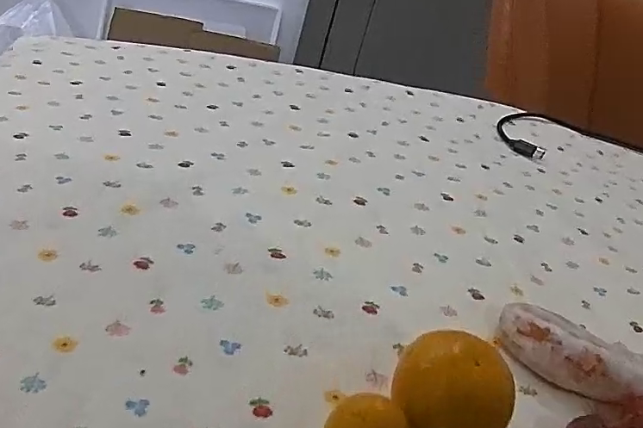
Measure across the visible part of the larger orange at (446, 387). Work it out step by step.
Actual size ≈ 3.8 cm
Endpoints: (393, 377), (514, 402)
Size in the image = √((514 - 393)² + (402 - 377)²) = 124 px
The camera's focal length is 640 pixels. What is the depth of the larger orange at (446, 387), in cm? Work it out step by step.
Distance from the camera = focal length × actual size / size in the image = 640 × 3.8 / 124 = 19.6 cm
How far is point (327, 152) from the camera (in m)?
0.366
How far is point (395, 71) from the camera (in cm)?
168.8
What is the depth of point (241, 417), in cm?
19.2
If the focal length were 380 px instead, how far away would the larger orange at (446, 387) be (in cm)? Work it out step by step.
Distance from the camera = focal length × actual size / size in the image = 380 × 3.8 / 124 = 11.6 cm
